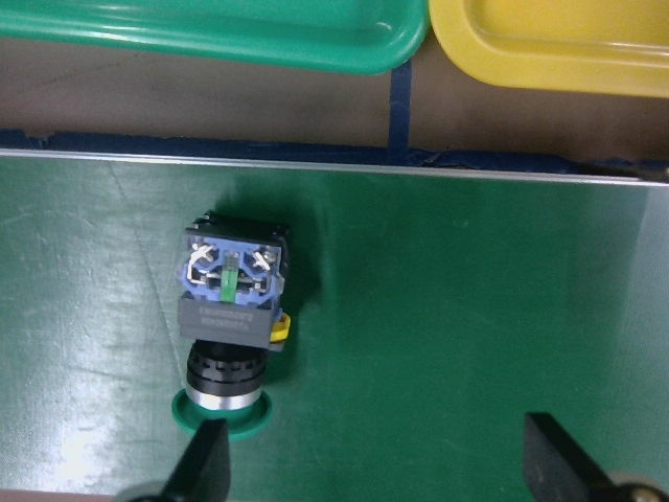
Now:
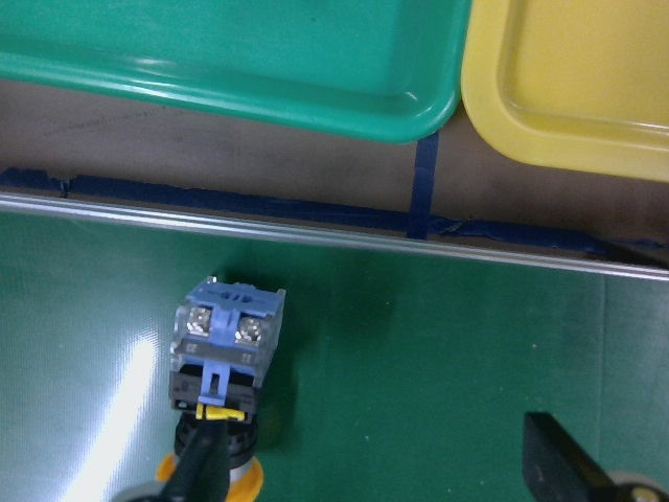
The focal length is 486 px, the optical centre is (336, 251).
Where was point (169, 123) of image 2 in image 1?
[143, 73]
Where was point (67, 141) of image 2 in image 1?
[41, 98]
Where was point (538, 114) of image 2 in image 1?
[507, 39]
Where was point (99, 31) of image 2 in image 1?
out of view
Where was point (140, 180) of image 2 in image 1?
[119, 133]
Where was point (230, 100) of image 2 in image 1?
[202, 41]
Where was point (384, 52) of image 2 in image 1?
out of view
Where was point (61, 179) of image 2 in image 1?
[39, 137]
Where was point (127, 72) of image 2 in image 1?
[96, 20]
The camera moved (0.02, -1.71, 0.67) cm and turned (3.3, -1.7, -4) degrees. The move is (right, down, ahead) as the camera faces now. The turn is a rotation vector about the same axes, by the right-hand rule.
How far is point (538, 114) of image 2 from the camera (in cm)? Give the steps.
In image 1: (507, 39)
Lens distortion: small
With the camera's turn undone = (507, 39) rotated by (-3.3, 1.7, 4) degrees = (533, 82)
Shift in y = 82 - 114 = -32 px
Pixels from centre = 82 - 251 = -169 px
Depth = (focal length * move down - pixels from centre * move ahead) / shift = (486 * (-1.71) - (-169) * 0.67) / (-32) = (-831.06 - (-113.23)) / (-32) = -717.83 / (-32) = 22.4 cm
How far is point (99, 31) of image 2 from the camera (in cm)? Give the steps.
In image 1: out of view, so can't triangulate
Estimated depth ~ 22.8 cm
